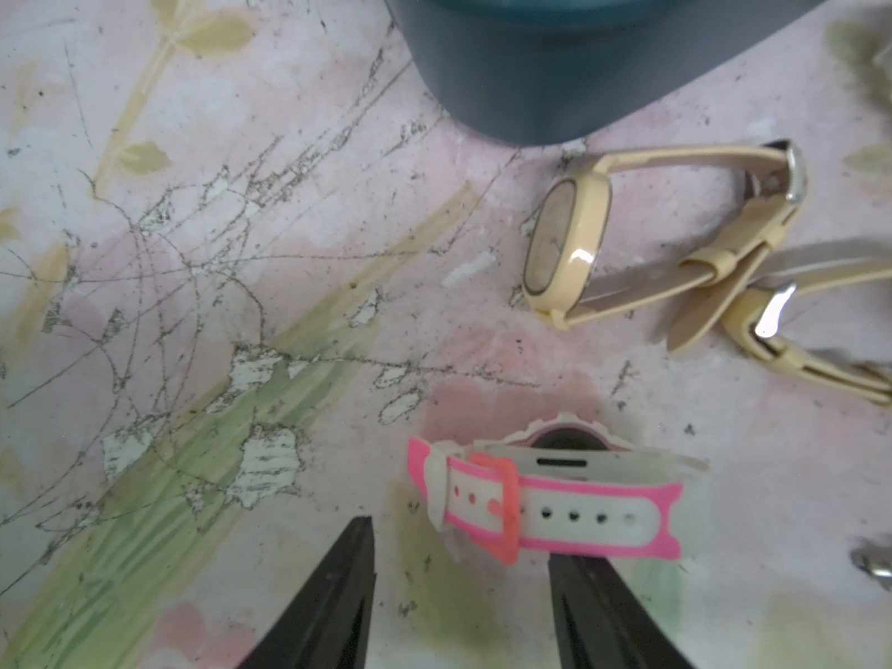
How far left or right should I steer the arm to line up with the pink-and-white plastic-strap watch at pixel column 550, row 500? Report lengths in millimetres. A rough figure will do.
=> right by 17 mm
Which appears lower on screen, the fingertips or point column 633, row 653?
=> point column 633, row 653
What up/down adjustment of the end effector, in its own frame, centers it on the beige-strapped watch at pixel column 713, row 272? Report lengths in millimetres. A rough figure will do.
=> up by 56 mm
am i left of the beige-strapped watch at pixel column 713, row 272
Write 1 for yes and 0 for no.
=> 1
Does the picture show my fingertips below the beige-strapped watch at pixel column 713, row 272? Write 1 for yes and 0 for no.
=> 1
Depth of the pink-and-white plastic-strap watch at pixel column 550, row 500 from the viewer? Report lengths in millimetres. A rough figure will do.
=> 75 mm
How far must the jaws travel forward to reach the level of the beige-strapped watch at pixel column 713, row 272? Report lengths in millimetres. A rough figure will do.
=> 30 mm
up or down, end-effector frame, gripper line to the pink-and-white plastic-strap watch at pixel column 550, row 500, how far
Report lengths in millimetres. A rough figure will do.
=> up by 25 mm
